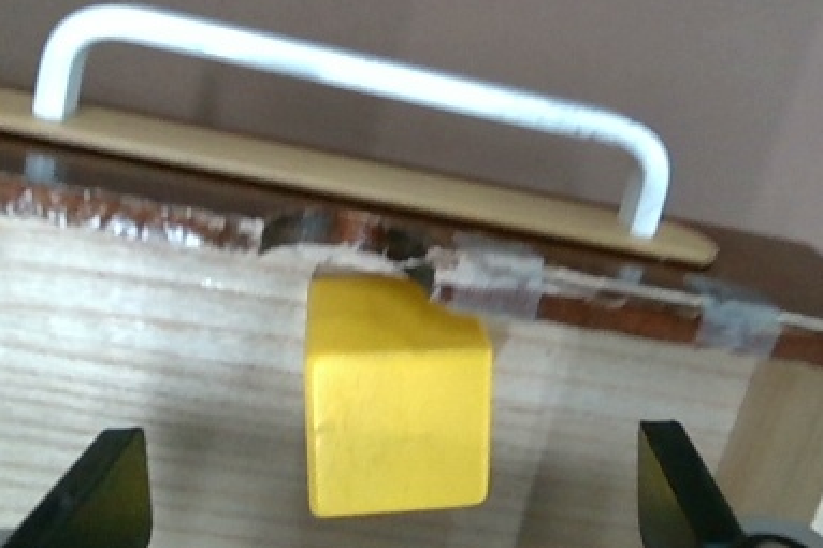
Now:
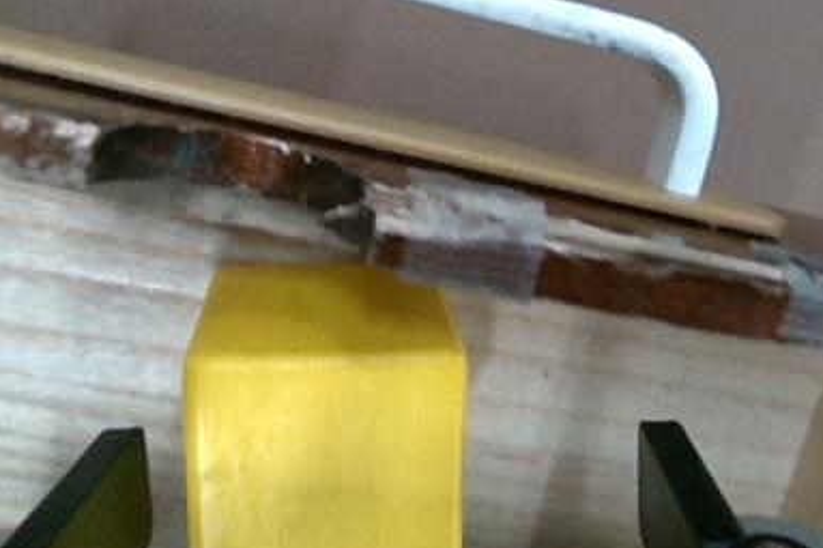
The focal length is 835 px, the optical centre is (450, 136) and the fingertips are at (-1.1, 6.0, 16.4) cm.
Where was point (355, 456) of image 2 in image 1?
[417, 417]
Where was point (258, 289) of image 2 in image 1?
[345, 298]
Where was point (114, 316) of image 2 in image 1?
[237, 314]
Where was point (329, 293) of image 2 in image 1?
[394, 301]
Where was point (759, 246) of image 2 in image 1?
[691, 277]
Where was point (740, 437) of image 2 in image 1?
[695, 396]
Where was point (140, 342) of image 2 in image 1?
[256, 332]
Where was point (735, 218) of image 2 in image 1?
[679, 253]
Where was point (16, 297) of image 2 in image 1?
[168, 301]
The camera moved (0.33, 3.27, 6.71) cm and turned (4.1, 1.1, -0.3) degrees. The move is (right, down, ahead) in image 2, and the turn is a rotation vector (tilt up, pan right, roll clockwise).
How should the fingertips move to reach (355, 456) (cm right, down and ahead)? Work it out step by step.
Match in image 1: (417, 417)
Lens distortion: small
Without the rotation = (417, 417) rotated by (-4.1, -1.1, 0.3) degrees = (398, 485)
Shift in x = 398 − 355 = 43 px
Pixels from centre = 398 − 450 = -52 px
Depth = (focal length × move right − pixels from centre × move ahead) ÷ shift = (835 × 0.33 − (-52) × 6.71) ÷ 43 = (275.55 − (-348.92)) ÷ 43 = 624.47 ÷ 43 = 14.5 cm
Right of the camera = (x − centre x) × depth ÷ focal length = (355 − 450) × 14.5 ÷ 835 = -1.6 cm
Down from the camera = (y − centre y) × depth ÷ focal length = (456 − 136) × 14.5 ÷ 835 = 5.6 cm
From the fingertips = (right, down, depth) − fingertips = (-1.6, 5.6, 14.5) − (-1.1, 6.0, 16.4) = (-0.5, -0.4, -1.9) cm
If I closed now, would that point be between the fingertips? yes
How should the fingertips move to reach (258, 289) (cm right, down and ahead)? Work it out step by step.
Match in image 1: (345, 298)
Lens distortion: small
Without the rotation = (345, 298) rotated by (-4.1, -1.1, 0.3) degrees = (326, 361)
Shift in y = 361 − 289 = 72 px
Pixels from centre = 361 − 136 = 225 px
Depth = (focal length × move down − pixels from centre × move ahead) ÷ shift = (835 × 3.27 − 225 × 6.71) ÷ 72 = (2730.45 − 1509.75) ÷ 72 = 1220.7 ÷ 72 = 17.0 cm
Right of the camera = (x − centre x) × depth ÷ focal length = (258 − 450) × 17.0 ÷ 835 = -3.9 cm
Down from the camera = (y − centre y) × depth ÷ focal length = (289 − 136) × 17.0 ÷ 835 = 3.1 cm
From the fingertips = (right, down, depth) − fingertips = (-3.9, 3.1, 17.0) − (-1.1, 6.0, 16.4) = (-2.8, -2.9, 0.6) cm
If I closed now, would that point be between the fingertips? no
